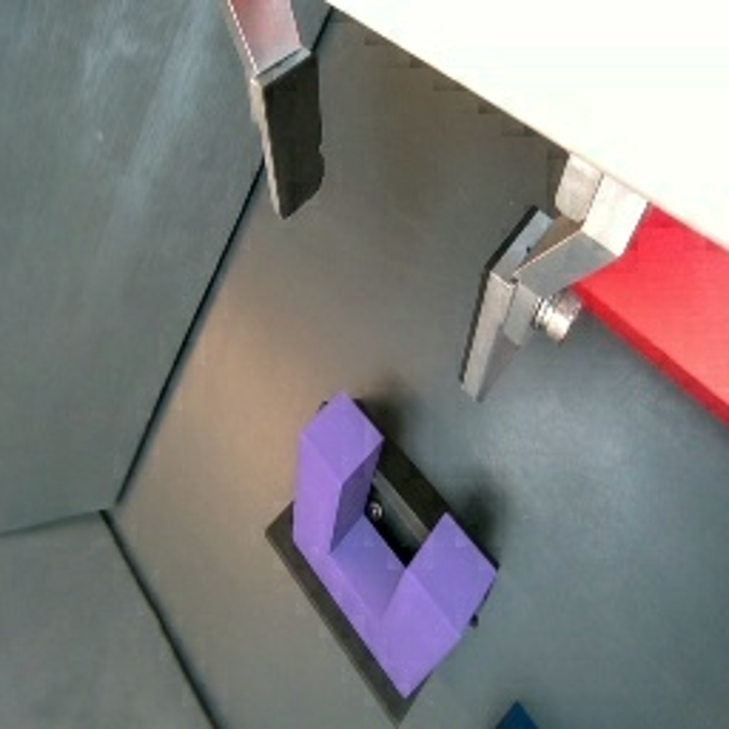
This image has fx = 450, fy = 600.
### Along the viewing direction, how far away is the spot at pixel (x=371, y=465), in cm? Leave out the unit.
23.1

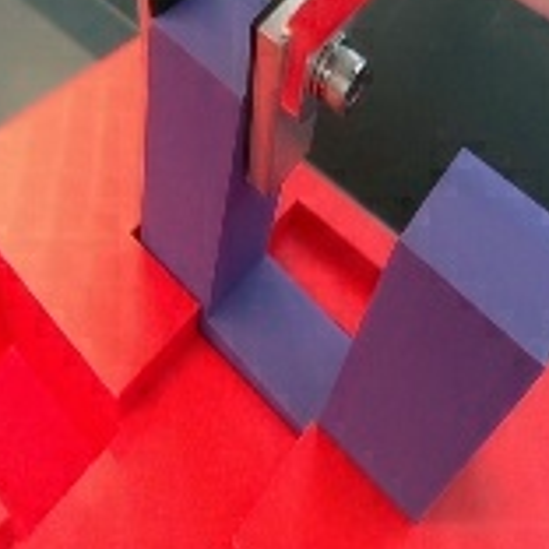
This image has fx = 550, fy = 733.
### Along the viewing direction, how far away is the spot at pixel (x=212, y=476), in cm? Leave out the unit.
15.2

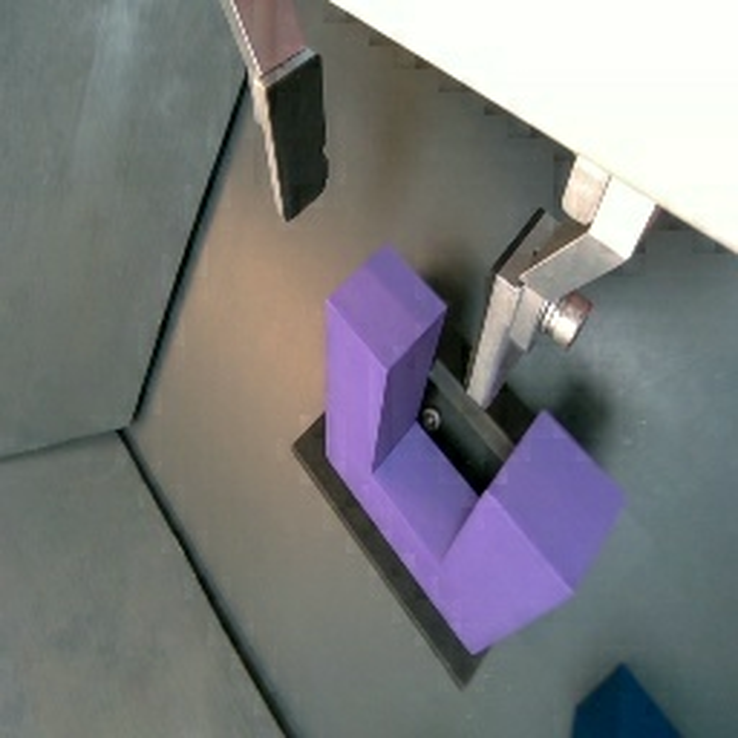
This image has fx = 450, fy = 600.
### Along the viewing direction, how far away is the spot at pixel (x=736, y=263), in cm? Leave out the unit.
16.9

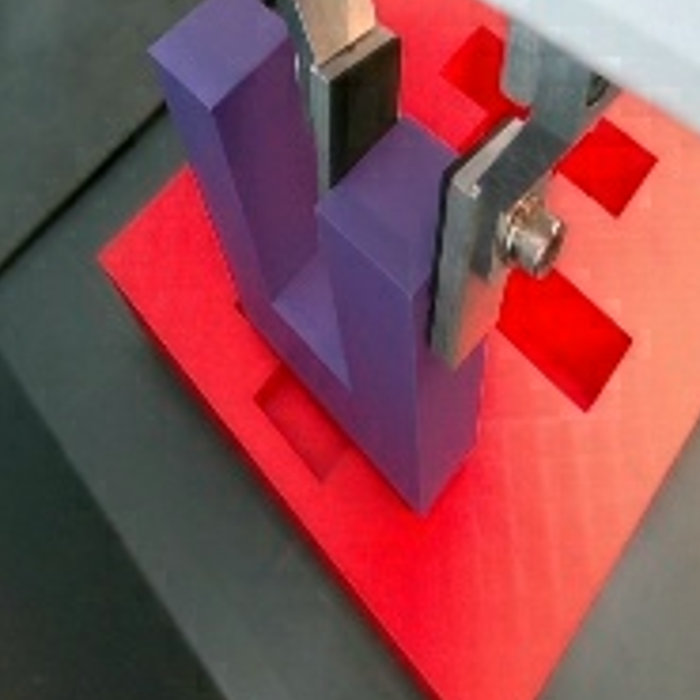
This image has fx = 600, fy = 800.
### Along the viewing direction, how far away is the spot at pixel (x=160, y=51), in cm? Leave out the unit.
16.5

